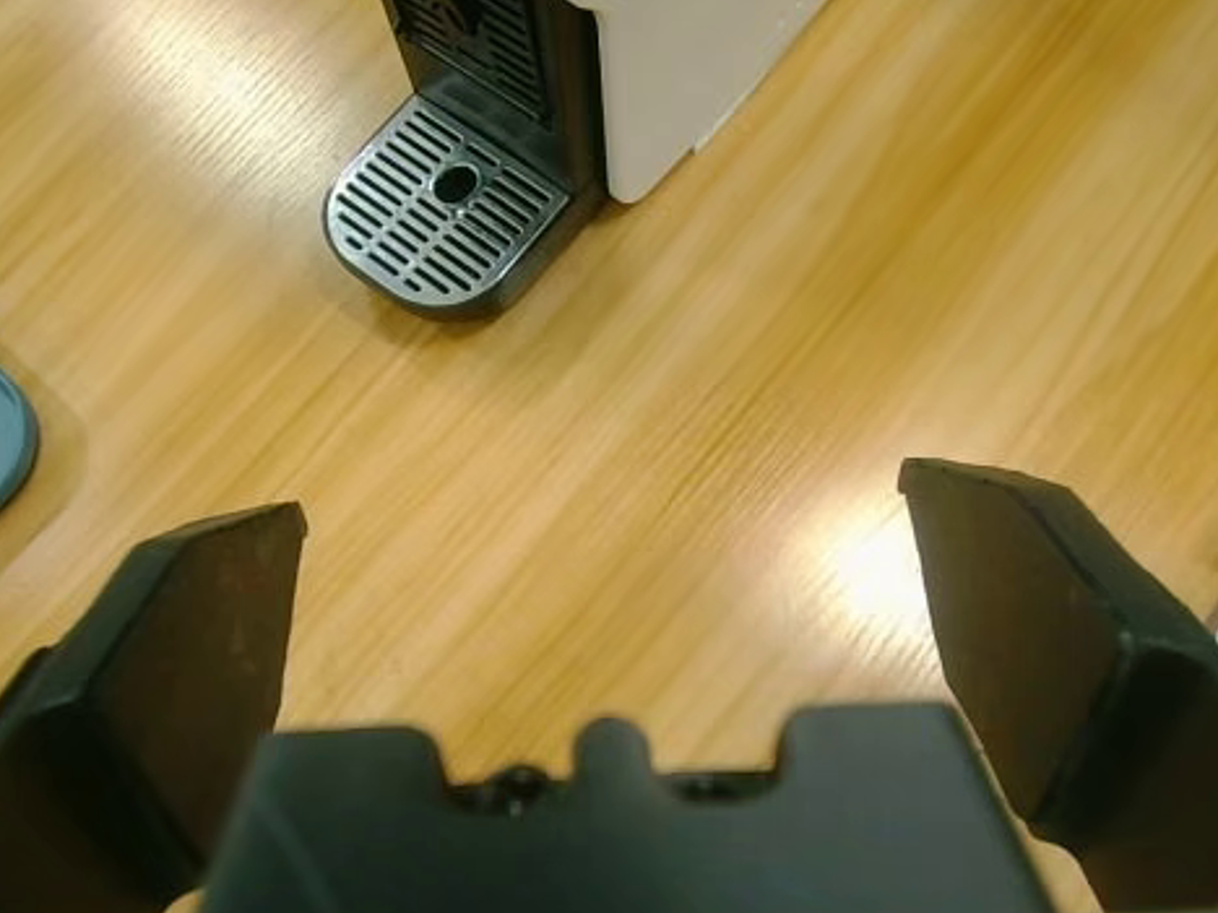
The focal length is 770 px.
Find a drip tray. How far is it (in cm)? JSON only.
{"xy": [435, 211], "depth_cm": 30.5}
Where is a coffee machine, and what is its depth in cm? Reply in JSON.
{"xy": [584, 27], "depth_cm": 23.6}
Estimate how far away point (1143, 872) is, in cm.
8.2
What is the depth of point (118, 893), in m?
0.083
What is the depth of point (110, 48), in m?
0.363
